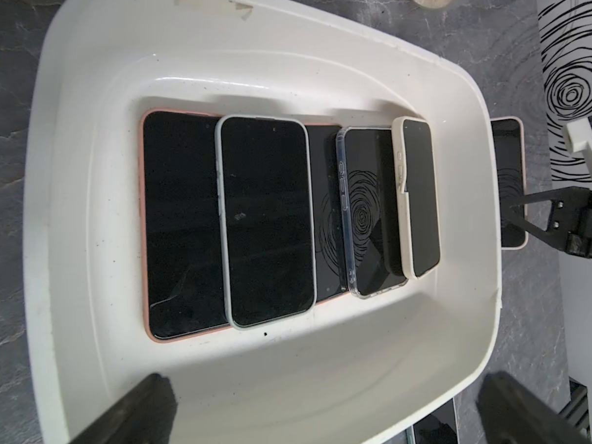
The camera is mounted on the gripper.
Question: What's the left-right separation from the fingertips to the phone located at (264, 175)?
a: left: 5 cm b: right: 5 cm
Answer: a: left: 5 cm

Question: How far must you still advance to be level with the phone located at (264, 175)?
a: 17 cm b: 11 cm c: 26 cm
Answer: a: 17 cm

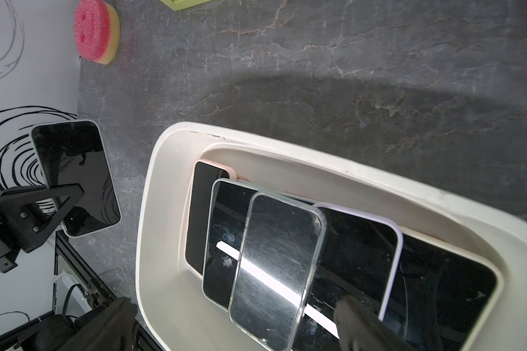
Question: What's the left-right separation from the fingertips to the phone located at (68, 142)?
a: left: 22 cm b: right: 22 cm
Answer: a: left: 22 cm

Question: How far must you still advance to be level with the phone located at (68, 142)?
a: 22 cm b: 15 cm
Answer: a: 22 cm

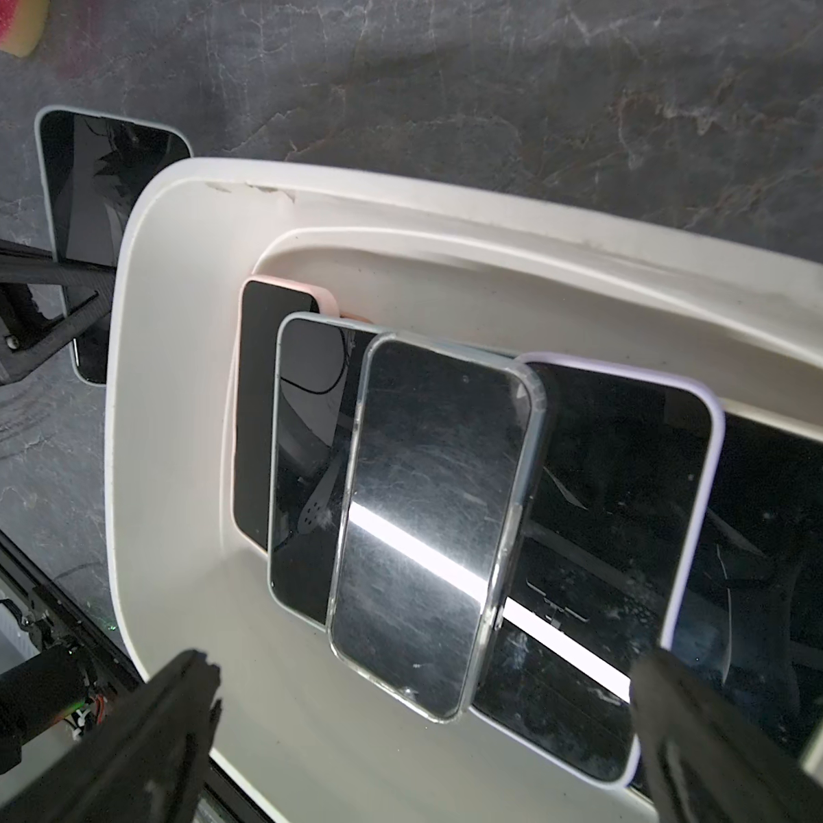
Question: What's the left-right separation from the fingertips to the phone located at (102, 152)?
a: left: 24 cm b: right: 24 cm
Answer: a: left: 24 cm

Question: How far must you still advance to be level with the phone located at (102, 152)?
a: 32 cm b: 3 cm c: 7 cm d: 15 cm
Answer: a: 32 cm

